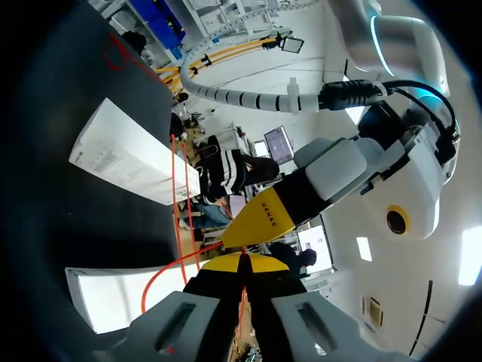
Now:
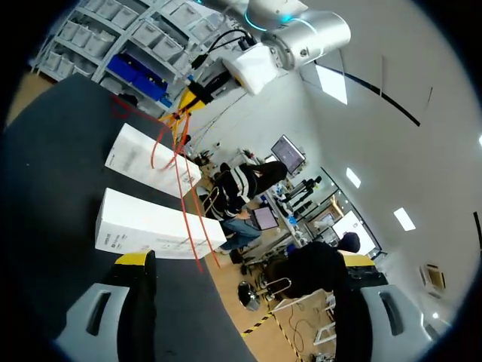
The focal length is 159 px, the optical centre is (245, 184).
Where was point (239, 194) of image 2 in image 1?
[223, 184]
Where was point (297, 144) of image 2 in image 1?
[290, 136]
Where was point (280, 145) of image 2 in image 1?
[275, 135]
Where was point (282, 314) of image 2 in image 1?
hidden
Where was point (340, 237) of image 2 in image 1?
[302, 246]
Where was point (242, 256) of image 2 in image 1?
[204, 234]
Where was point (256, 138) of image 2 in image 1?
[252, 117]
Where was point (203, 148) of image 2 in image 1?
[197, 110]
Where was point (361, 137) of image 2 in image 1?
hidden
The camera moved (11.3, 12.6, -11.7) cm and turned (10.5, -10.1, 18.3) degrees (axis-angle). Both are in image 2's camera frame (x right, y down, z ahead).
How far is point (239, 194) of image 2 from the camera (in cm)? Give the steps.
In image 1: (223, 184)
Lens distortion: small
Corrected for the turn = (223, 184) rotated by (-10.5, 10.1, -18.3) degrees = (256, 215)
Disparity in y = 215 - 194 = 21 px
Pixels from centre = 215 - 184 = 31 px
Depth = (focal length × move down - pixels from centre × move ahead) / disparity = (159 × 12.6 - 31 × (-11.7)) / 21 = (2003.4 - (-362.7)) / 21 = 2366.1 / 21 = 112.7 cm
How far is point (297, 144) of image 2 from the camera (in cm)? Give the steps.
In image 1: (290, 136)
Lens distortion: small
Corrected for the turn = (290, 136) rotated by (-10.5, 10.1, -18.3) degrees = (305, 148)
Disparity in x = 305 - 297 = 8 px, too small to triangulate
Depth by eye ≈ 408.9 cm
